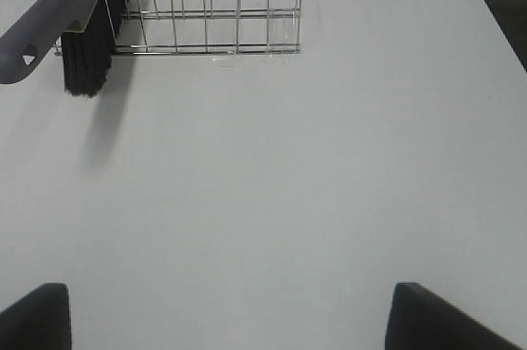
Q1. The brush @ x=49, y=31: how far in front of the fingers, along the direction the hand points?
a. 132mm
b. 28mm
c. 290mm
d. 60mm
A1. c

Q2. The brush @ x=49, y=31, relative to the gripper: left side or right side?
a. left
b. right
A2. a

